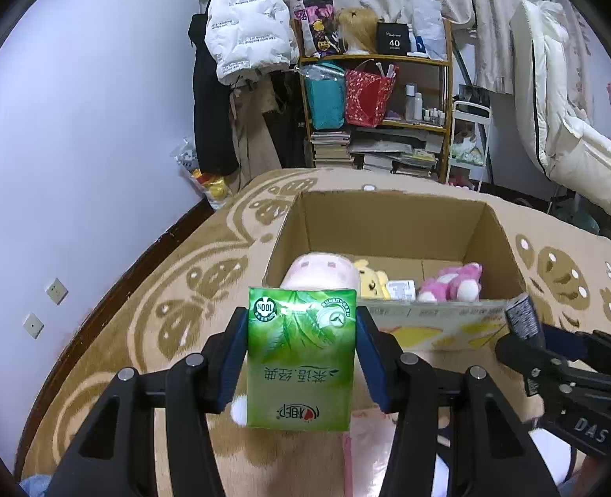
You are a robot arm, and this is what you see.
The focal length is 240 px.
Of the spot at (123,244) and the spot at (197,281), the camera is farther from the spot at (123,244).
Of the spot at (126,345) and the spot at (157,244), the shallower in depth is the spot at (126,345).
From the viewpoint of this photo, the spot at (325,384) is 10.1 cm away.
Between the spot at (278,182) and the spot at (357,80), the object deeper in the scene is the spot at (357,80).
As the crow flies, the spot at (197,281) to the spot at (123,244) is 87.1 cm.
